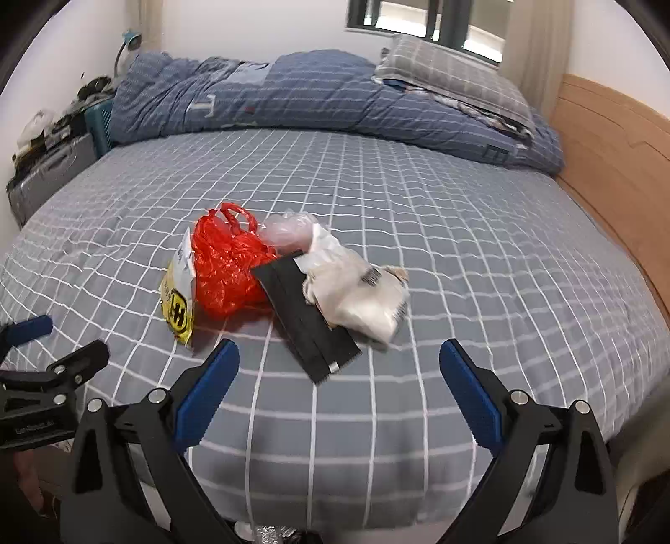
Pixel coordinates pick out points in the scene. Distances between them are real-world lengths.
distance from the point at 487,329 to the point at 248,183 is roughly 47.9 centimeters
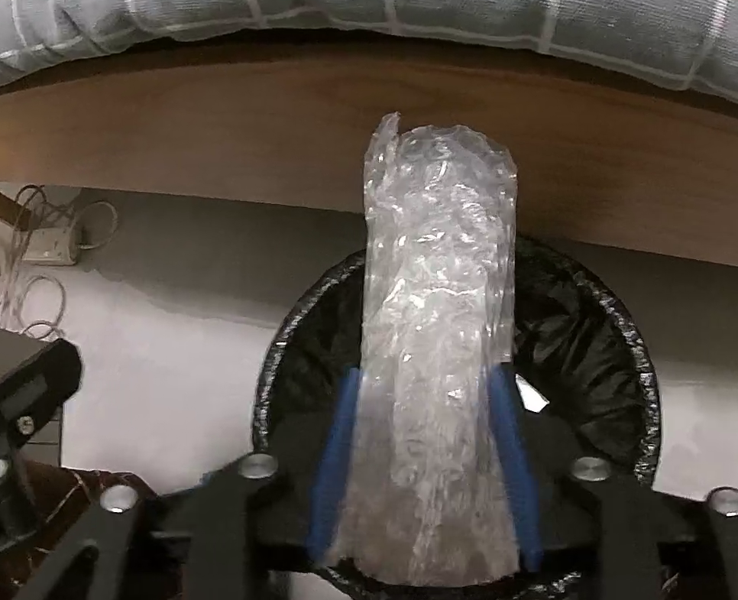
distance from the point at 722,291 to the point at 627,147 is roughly 45.7 centimeters
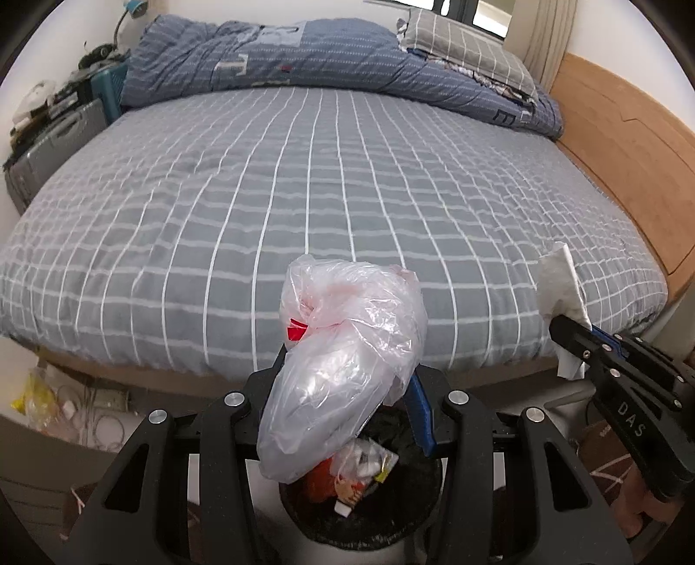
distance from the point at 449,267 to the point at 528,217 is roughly 27.8 centimeters
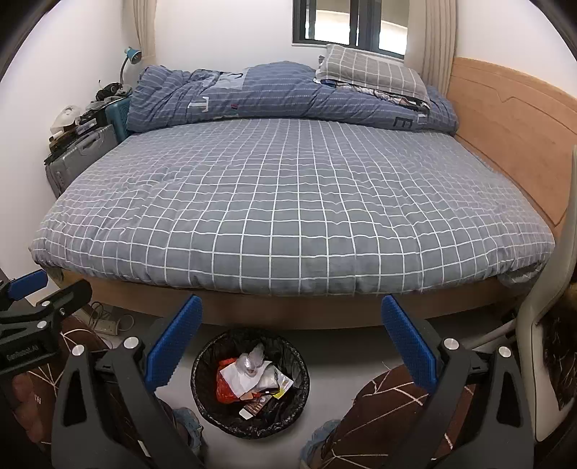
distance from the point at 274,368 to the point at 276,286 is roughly 34.1 centimeters
